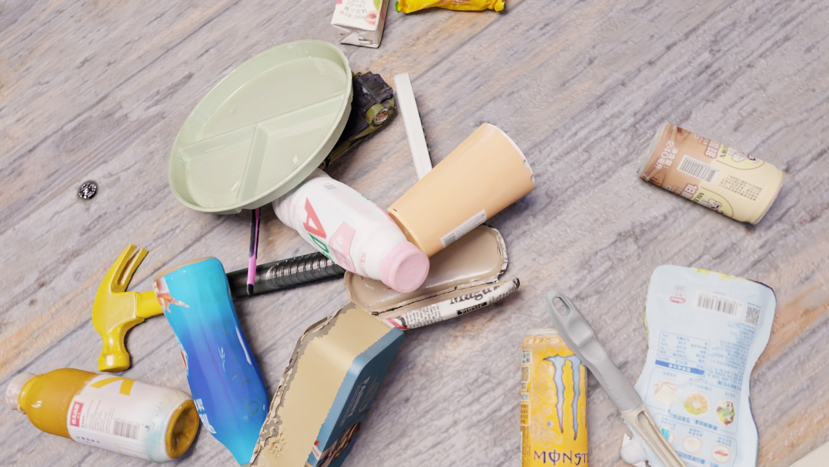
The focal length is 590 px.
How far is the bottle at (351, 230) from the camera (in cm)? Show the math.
Opposite edges: (293, 189), (423, 283)
Actual size ≈ 14.9 cm
Apparent size = √((423 − 293)² + (283 − 189)²) = 160 px
Distance from the camera = focal length × actual size ÷ apparent size = 590 × 14.9 ÷ 160 = 54.9 cm
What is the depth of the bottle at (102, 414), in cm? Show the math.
Opposite edges: (7, 387), (197, 431)
Actual size ≈ 19.2 cm
Apparent size = √((197 − 7)² + (431 − 387)²) = 195 px
Distance from the camera = focal length × actual size ÷ apparent size = 590 × 19.2 ÷ 195 = 58.1 cm
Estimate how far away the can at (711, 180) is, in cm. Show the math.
Opposite edges: (647, 148), (775, 200)
Actual size ≈ 13.0 cm
Apparent size = √((775 − 647)² + (200 − 148)²) = 138 px
Distance from the camera = focal length × actual size ÷ apparent size = 590 × 13.0 ÷ 138 = 55.6 cm
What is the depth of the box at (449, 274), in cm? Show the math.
Opposite edges: (351, 302), (506, 249)
Actual size ≈ 15.4 cm
Apparent size = √((506 − 351)² + (302 − 249)²) = 164 px
Distance from the camera = focal length × actual size ÷ apparent size = 590 × 15.4 ÷ 164 = 55.4 cm
